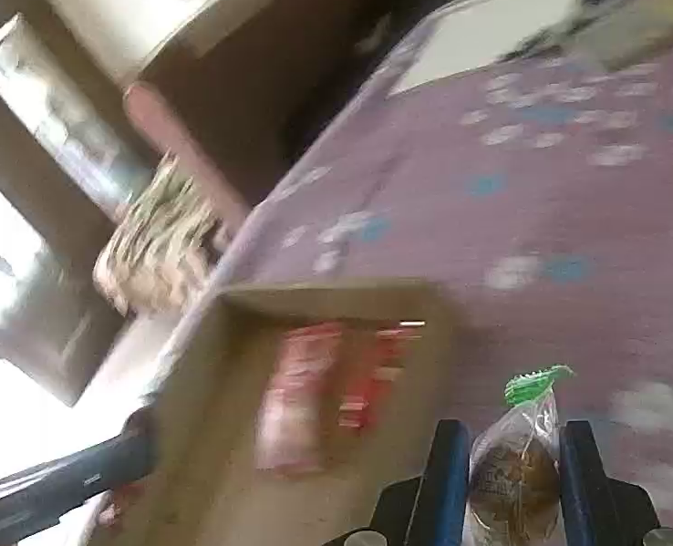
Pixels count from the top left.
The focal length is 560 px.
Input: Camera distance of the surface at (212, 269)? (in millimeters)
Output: The camera is 1795 mm from the surface at (212, 269).
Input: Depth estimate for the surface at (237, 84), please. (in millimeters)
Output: Its depth is about 1396 mm.
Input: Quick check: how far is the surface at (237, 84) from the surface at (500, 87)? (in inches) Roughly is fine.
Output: Roughly 43 in.
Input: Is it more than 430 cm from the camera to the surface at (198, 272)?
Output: Nope.
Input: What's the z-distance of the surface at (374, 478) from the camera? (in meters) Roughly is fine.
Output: The camera is 0.22 m from the surface at (374, 478).
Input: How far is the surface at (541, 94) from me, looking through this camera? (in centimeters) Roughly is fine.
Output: 39 cm or so.
